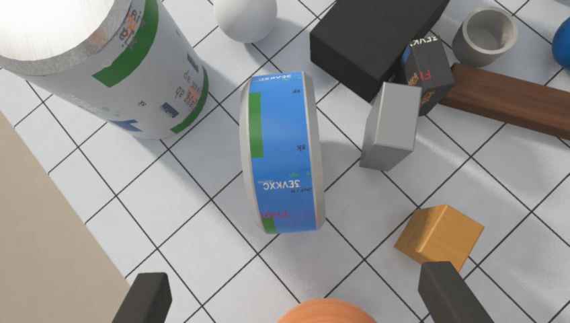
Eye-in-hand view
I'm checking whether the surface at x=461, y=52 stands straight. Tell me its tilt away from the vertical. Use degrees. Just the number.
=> 4
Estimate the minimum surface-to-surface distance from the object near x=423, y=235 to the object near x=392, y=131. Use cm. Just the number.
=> 3
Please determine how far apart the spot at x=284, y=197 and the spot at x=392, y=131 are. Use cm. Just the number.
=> 6
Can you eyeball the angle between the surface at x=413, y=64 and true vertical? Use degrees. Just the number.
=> 2
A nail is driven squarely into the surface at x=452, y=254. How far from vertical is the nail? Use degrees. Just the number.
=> 0
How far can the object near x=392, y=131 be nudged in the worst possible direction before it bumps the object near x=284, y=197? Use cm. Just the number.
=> 3
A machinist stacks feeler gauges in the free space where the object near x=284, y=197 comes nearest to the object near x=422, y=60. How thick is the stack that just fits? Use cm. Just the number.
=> 6
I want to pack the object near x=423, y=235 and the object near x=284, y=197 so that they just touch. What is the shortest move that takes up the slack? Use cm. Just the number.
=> 5
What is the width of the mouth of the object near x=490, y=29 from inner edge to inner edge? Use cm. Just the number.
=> 3
